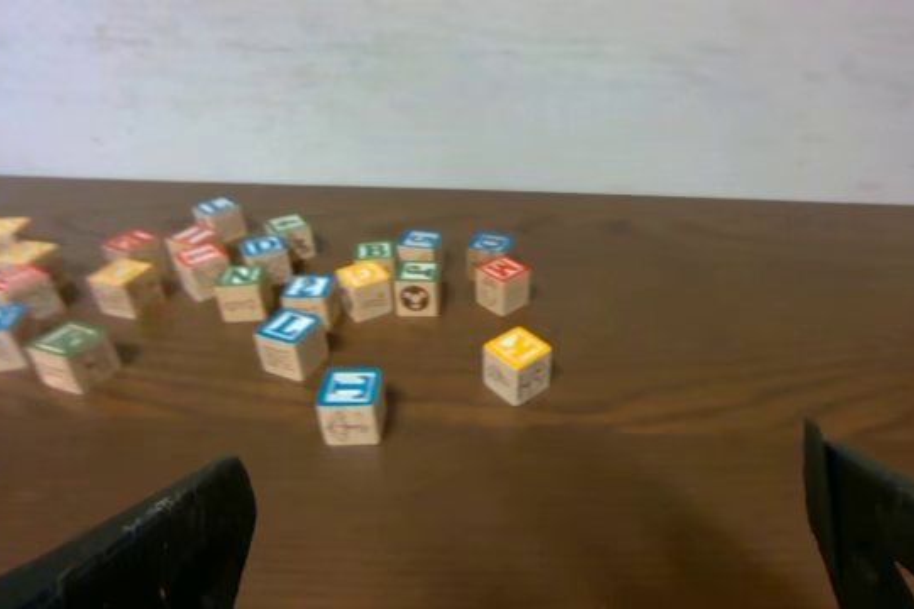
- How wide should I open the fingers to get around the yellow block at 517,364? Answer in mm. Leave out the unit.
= 41
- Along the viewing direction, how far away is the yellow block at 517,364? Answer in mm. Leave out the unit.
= 320
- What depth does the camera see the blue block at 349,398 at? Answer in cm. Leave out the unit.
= 29.1
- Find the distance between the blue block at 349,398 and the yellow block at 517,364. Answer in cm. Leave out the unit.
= 9.5
